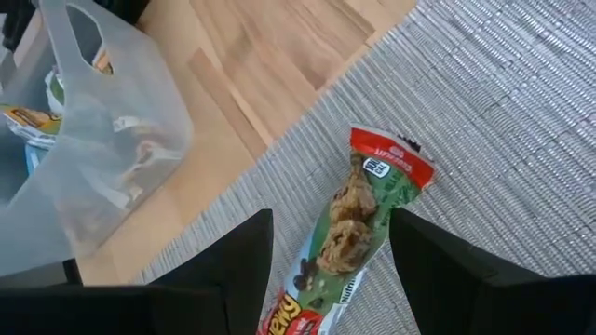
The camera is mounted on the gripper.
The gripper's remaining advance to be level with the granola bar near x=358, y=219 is 17 millimeters.
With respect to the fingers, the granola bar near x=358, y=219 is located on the right.
